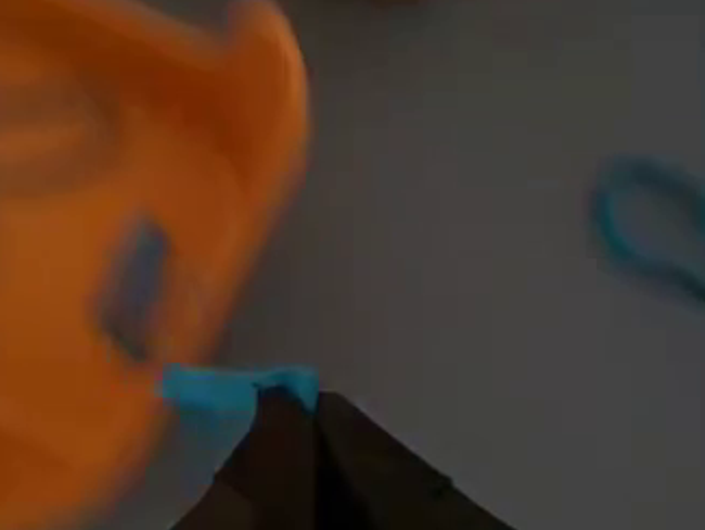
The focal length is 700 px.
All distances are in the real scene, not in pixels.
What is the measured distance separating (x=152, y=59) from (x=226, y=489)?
0.177 metres

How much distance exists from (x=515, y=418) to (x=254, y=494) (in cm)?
18.0

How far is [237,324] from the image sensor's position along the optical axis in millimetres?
234

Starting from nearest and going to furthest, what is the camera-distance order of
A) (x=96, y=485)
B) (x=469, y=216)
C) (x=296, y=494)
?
(x=296, y=494), (x=96, y=485), (x=469, y=216)

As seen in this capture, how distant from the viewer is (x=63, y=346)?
0.225 m

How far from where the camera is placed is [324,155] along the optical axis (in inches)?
9.98

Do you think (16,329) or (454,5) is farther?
(454,5)

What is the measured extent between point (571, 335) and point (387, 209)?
75 mm

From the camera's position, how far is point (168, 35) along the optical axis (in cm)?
20.6

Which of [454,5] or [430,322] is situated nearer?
[430,322]

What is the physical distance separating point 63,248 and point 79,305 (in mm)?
21

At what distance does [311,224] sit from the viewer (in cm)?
24.6

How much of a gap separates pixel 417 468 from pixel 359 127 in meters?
0.192

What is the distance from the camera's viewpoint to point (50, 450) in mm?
215

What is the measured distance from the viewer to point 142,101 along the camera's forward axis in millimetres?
241

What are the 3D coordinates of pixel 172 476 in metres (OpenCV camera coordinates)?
(-0.059, 0.069, 0.219)

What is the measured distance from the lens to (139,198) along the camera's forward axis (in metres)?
0.241

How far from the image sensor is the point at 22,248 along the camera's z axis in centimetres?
23.2

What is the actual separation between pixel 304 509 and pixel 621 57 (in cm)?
25.0

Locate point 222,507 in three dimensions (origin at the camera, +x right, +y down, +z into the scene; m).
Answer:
(-0.013, 0.024, 0.067)

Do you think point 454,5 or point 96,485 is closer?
point 96,485

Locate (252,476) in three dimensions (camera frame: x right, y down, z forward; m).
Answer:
(-0.011, 0.023, 0.075)

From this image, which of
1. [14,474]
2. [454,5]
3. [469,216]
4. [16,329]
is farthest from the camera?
[454,5]
